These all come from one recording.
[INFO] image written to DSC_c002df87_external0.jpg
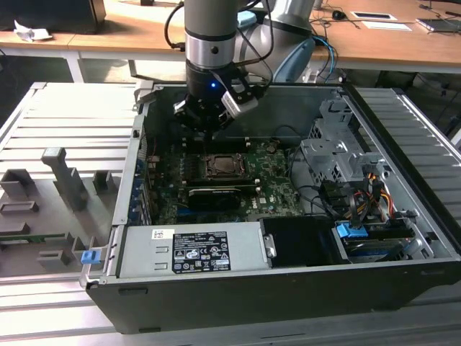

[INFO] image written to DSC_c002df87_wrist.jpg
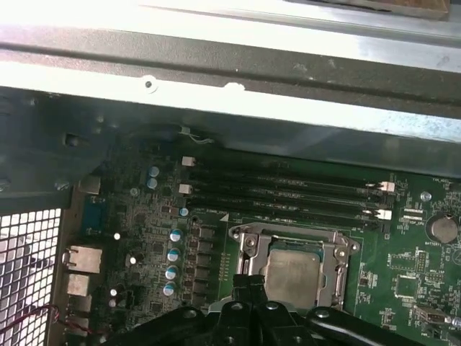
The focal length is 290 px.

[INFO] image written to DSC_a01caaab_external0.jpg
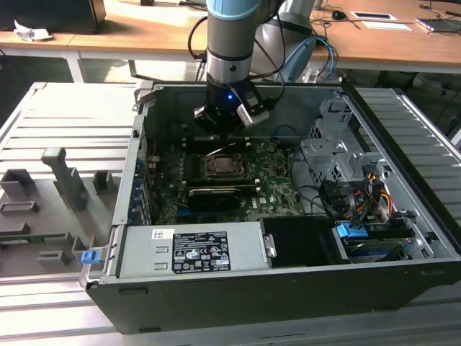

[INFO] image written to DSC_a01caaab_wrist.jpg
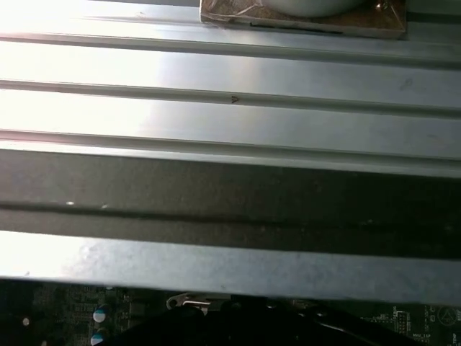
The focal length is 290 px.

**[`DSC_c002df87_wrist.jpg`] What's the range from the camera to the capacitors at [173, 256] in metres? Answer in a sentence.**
Seen from the camera, the capacitors at [173, 256] lie at a depth of 0.214 m.

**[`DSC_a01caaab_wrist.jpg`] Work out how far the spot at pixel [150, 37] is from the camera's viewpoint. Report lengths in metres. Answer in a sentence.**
From the lens, the spot at pixel [150, 37] is about 0.226 m away.

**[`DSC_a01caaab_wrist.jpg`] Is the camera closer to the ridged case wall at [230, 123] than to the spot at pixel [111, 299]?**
no

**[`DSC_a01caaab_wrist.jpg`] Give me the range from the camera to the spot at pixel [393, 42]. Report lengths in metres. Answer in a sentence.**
Seen from the camera, the spot at pixel [393, 42] lies at a depth of 0.229 m.

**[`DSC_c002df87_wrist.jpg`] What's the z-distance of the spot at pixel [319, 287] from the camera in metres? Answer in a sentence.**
From the look of it, the spot at pixel [319, 287] is 0.215 m from the camera.

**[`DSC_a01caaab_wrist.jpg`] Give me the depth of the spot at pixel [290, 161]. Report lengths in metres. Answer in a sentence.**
Measured from the camera, the spot at pixel [290, 161] is 0.218 m away.

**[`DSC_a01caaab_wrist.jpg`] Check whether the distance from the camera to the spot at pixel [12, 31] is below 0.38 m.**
yes

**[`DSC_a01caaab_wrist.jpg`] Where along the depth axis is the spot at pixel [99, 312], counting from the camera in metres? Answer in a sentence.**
The camera's distance to the spot at pixel [99, 312] comes out to 0.175 m.

